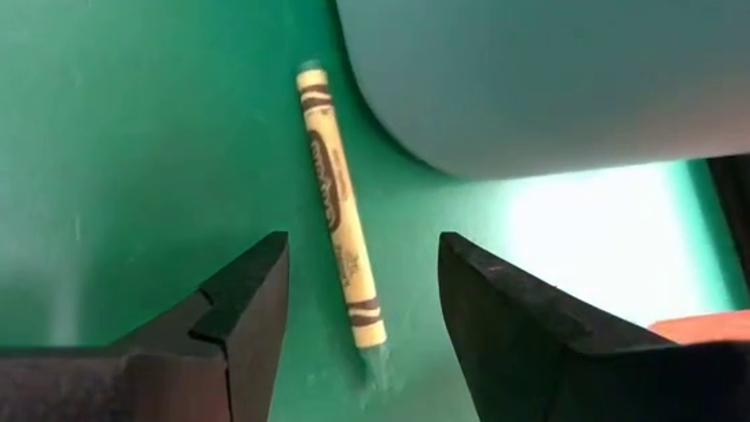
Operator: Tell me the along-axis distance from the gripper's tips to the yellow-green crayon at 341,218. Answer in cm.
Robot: 1cm
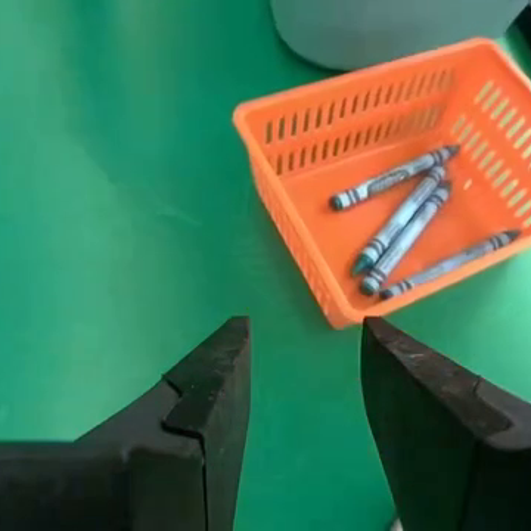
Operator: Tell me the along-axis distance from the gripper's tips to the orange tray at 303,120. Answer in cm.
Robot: 15cm
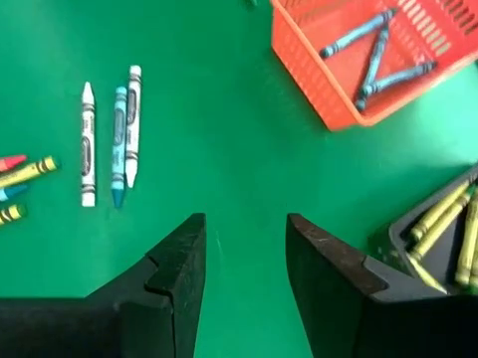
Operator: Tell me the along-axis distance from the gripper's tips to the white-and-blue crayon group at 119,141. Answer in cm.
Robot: 13cm
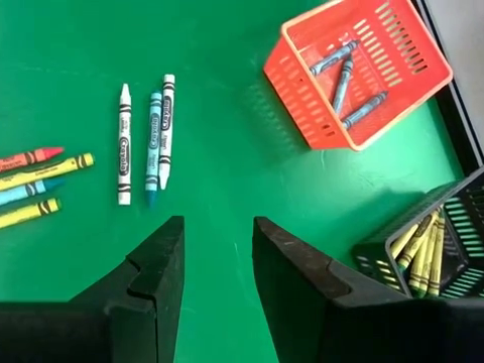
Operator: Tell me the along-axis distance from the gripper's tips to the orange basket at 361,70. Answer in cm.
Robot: 26cm
